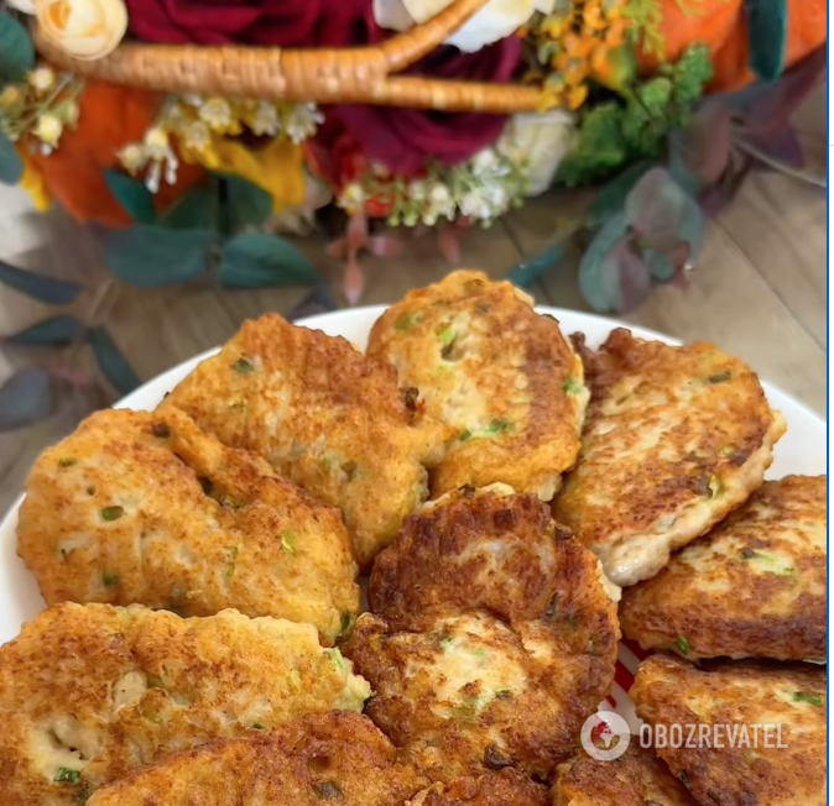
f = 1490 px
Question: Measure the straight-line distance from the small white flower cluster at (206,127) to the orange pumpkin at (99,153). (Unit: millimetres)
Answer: 41 millimetres

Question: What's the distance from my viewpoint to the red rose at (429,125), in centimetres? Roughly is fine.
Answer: 55 centimetres

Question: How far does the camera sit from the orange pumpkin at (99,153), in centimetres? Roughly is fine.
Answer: 54 centimetres

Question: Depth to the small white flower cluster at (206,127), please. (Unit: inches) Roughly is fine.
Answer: 21 inches

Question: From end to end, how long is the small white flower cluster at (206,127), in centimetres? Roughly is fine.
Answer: 7 centimetres

